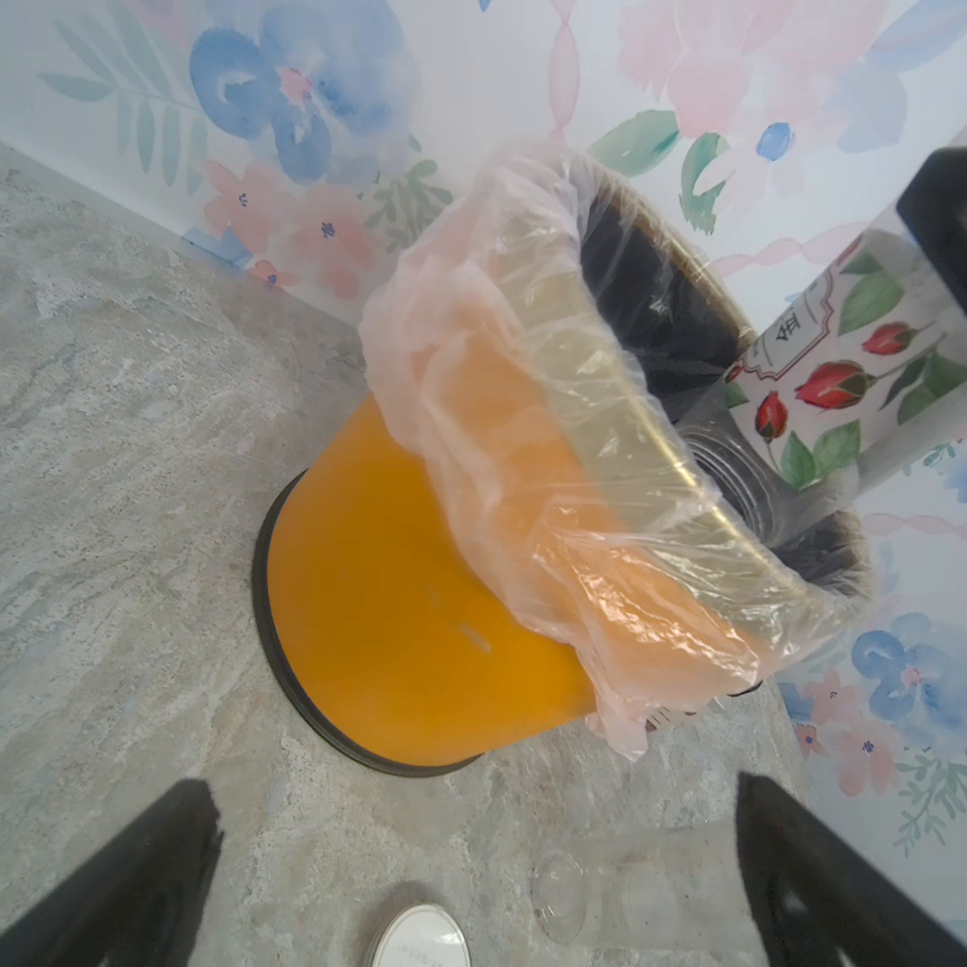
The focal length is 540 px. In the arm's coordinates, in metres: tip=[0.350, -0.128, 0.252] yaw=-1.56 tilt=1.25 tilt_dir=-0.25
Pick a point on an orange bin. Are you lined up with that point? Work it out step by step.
Orange bin: pixel (408, 603)
Where the gripper would land if lowered straight down: (151, 902)
Error right in the image ≈ 0.045 m
Error up in the image ≈ 0.099 m
Image right, in the arm's axes = (cos(yaw), sin(yaw)) = (cos(-1.56), sin(-1.56)) = (0.011, -1.000)
Image up, in the arm's axes = (-sin(yaw), cos(yaw)) = (1.000, 0.011)
Move = error right × image right + error up × image up = 0.045 × (0.011, -1.000) + 0.099 × (1.000, 0.011) = (0.099, -0.044) m
Target = tip + move = (0.350, -0.128) + (0.099, -0.044) = (0.449, -0.172) m
Length of the move = √(0.099² + (-0.044)²) = 0.108 m
Lined up (within 0.02 m)? 0.108 ≥ 0.02, so no
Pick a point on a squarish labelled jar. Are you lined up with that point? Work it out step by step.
Squarish labelled jar: pixel (827, 392)
Where the gripper would land if lowered straight down: (151, 902)
Error right in the image ≈ 0.084 m
Error up in the image ≈ 0.102 m
Image right, in the arm's axes = (cos(yaw), sin(yaw)) = (cos(-1.56), sin(-1.56)) = (0.011, -1.000)
Image up, in the arm's axes = (-sin(yaw), cos(yaw)) = (1.000, 0.011)
Move = error right × image right + error up × image up = 0.084 × (0.011, -1.000) + 0.102 × (1.000, 0.011) = (0.103, -0.083) m
Target = tip + move = (0.350, -0.128) + (0.103, -0.083) = (0.453, -0.211) m
Length of the move = √(0.103² + (-0.083)²) = 0.132 m
Lined up (within 0.02 m)? 0.132 ≥ 0.02, so no
